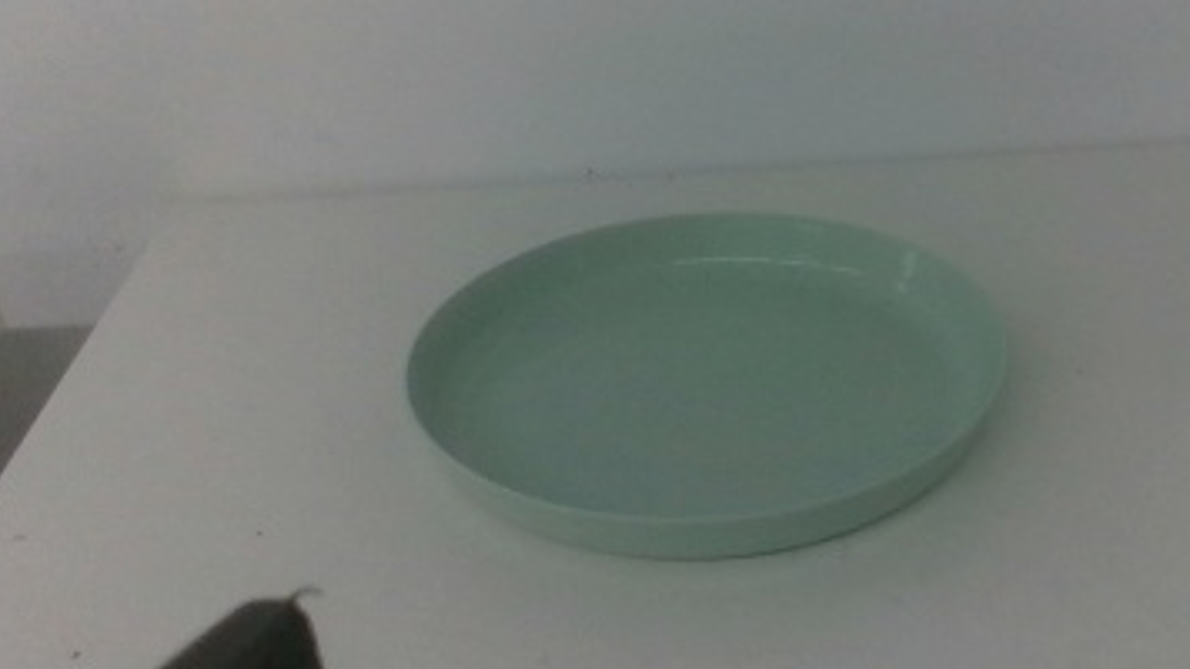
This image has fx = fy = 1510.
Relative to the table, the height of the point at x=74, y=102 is 4.6 cm.
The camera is 25.4 cm above the table.
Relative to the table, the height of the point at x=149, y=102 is 4.4 cm.
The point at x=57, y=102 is 4.6 cm above the table.
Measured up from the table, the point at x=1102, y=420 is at 0.0 cm.
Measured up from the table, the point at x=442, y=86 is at 4.5 cm.
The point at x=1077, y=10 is 5.9 cm above the table.
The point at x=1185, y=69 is 3.1 cm above the table.
